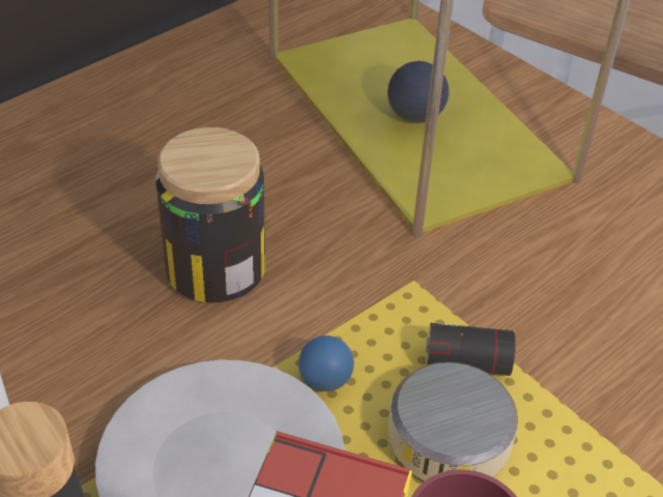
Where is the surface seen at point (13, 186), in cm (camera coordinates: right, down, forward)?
(-27.5, -5.3, 88.3)

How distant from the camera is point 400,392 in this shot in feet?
2.274

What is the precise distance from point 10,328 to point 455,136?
43.0cm

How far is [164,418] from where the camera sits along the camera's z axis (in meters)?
0.703

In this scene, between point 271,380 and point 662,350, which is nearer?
point 271,380

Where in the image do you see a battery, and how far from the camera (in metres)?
(471, 347), 0.731 metres

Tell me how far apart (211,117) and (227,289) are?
242mm

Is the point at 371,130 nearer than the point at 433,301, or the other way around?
the point at 433,301

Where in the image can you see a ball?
[413,91]

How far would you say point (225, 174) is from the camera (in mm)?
722

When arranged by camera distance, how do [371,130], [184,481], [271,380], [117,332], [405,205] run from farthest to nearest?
[371,130] > [405,205] > [117,332] > [271,380] > [184,481]

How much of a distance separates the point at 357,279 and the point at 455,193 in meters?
0.133

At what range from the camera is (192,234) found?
737 mm

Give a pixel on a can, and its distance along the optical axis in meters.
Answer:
(452, 420), 0.678 meters

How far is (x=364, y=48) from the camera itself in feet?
3.424

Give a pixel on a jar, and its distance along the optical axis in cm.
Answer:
(211,213), 72.2 cm

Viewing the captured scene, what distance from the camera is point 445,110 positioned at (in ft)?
3.192

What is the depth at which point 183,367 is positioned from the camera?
724 millimetres

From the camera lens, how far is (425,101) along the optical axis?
91.9cm

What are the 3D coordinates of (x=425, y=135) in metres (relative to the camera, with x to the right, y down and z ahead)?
(0.071, -0.086, 0.781)

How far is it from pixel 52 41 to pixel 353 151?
1.061 ft
